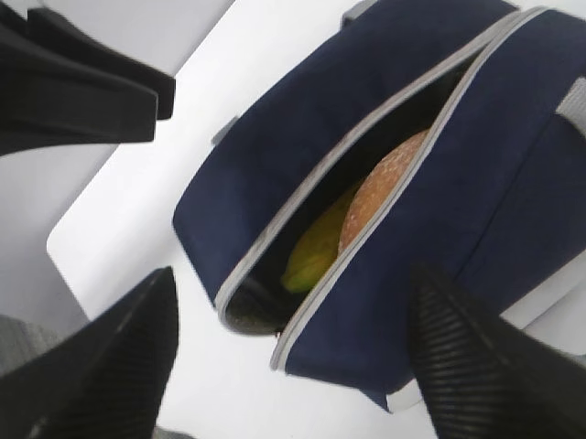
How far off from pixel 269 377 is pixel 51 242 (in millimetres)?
489

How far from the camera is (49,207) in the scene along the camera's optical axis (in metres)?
0.730

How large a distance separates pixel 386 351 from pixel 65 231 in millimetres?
657

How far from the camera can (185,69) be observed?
0.767 m

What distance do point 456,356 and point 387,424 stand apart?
28.9 cm

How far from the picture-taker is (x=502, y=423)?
7.1cm

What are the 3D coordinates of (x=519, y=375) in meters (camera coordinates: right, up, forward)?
(0.035, -0.027, 0.070)

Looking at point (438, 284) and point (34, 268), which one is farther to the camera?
point (34, 268)

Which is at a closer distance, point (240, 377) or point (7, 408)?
point (7, 408)

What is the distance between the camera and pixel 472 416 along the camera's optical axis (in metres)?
0.082

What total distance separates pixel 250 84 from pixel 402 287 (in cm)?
51.0

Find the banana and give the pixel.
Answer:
(316,251)

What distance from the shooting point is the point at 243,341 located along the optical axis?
0.443 m

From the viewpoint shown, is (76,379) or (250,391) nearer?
(76,379)

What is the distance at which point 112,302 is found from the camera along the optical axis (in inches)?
22.63

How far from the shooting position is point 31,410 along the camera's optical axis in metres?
0.062

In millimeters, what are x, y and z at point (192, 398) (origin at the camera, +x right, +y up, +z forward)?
(-100, -191, 441)

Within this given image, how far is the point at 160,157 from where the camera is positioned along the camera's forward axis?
0.678m
